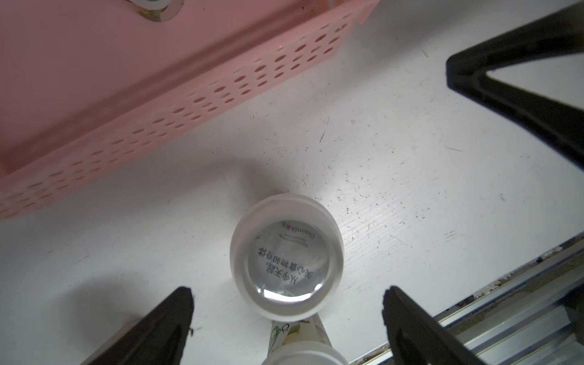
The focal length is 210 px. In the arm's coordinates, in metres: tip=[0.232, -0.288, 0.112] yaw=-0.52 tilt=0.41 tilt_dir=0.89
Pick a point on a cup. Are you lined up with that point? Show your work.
Cup: pixel (285, 252)
Where the gripper would land: (286, 268)
Error right in the picture: about 0.000 m
Error up in the picture: about 0.008 m
Picture right, in the arm's axes = (cos(yaw), sin(yaw)) = (cos(-0.52), sin(-0.52)) = (0.868, -0.497)
Picture up, in the arm's axes = (-sin(yaw), cos(yaw)) = (0.497, 0.868)
Move = error right * picture right + error up * picture up = 0.000 * (0.868, -0.497) + 0.008 * (0.497, 0.868) = (0.004, 0.007) m
Goal = tip + move = (0.232, -0.288) + (0.004, 0.007) = (0.236, -0.281) m
Distance to move = sqrt(0.004^2 + 0.007^2) = 0.008 m
Lined up (within 0.02 m)? 0.008 < 0.02, so yes
